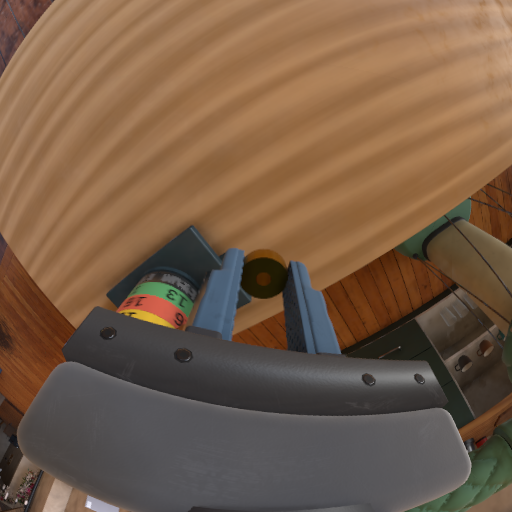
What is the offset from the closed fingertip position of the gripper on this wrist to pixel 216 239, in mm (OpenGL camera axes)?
(-58, 30, -183)

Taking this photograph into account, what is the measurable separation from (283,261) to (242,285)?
28 mm

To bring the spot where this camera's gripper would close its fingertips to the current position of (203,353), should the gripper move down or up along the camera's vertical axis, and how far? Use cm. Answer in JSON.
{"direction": "down", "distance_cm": 1.6}

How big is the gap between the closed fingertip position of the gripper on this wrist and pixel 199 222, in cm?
19.7

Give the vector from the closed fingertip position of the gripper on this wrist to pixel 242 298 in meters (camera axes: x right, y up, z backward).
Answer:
(-0.024, -0.054, -0.207)

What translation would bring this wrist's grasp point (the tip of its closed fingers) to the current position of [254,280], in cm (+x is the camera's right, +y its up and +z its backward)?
(-0.6, -0.6, 0.9)

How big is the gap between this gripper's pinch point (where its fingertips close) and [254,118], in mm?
205

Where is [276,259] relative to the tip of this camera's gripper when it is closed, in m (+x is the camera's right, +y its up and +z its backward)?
(0.007, 0.006, 0.014)

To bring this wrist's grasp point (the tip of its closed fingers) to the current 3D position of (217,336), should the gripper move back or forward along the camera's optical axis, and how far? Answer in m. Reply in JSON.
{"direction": "back", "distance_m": 0.076}

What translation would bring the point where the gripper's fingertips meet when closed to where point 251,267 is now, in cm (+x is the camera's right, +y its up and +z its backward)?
(-0.7, 0.2, 1.3)

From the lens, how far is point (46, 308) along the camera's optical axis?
1.56 metres

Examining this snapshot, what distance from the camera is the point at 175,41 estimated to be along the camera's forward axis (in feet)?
0.72

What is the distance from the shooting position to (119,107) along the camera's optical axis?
0.838 ft

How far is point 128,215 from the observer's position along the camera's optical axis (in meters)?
0.32

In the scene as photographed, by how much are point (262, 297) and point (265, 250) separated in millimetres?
28

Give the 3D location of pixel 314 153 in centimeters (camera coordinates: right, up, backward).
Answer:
(7.1, 12.5, -28.2)

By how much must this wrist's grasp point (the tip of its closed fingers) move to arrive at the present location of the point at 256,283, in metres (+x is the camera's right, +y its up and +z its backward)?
(-0.004, -0.008, 0.008)

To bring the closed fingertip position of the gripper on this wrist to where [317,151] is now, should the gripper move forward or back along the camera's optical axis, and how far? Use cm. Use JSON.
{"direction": "forward", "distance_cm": 12.8}

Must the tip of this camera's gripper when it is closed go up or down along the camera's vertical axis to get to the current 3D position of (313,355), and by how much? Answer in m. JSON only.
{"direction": "down", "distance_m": 0.020}

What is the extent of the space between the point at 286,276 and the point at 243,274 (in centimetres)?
2.5
